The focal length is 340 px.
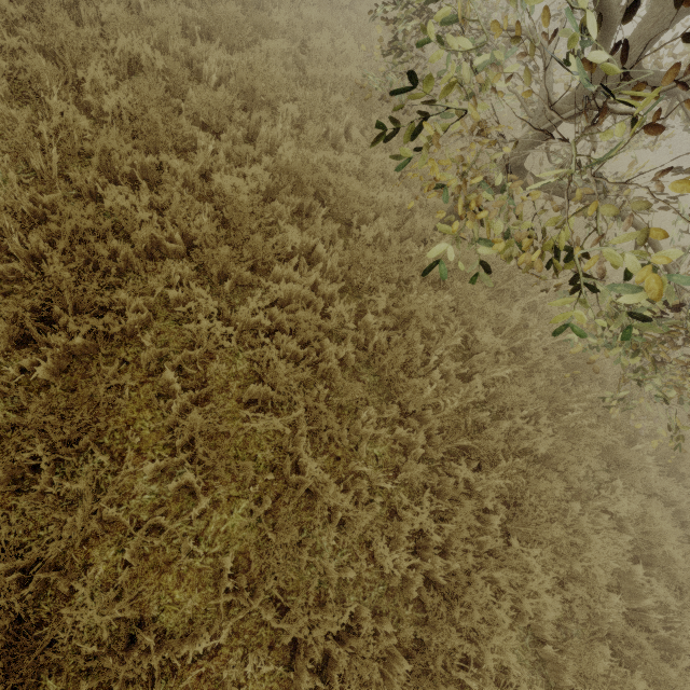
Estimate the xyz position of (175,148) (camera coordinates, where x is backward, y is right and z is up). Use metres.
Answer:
(-5.12, -2.52, 2.92)

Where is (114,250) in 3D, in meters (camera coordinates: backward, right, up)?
(-3.85, -2.57, 1.05)

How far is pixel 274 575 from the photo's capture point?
121 inches

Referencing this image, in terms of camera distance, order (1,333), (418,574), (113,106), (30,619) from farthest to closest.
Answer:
(113,106)
(418,574)
(1,333)
(30,619)

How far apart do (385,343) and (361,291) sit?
4.62 feet

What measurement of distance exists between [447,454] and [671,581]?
11.8 ft

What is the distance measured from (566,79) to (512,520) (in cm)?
690

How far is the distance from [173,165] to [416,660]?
6221 millimetres

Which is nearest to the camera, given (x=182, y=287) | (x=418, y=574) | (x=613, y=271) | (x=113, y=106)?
(x=418, y=574)

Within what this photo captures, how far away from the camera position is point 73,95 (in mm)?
4527

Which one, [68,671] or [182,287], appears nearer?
[68,671]

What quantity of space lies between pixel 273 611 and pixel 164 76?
7.28 meters

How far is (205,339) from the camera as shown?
3.55 m

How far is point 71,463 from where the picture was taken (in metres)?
3.06

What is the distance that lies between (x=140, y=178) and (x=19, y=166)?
1.26m

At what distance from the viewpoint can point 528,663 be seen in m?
3.82

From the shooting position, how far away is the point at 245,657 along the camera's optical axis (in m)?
2.94

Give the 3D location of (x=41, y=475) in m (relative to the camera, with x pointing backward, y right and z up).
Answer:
(-2.68, -2.36, -1.02)

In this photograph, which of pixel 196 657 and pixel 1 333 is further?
pixel 1 333

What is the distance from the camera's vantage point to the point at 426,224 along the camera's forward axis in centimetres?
577

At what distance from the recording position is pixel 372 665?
283cm

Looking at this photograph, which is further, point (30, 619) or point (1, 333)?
point (1, 333)

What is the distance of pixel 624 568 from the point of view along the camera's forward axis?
14.8ft
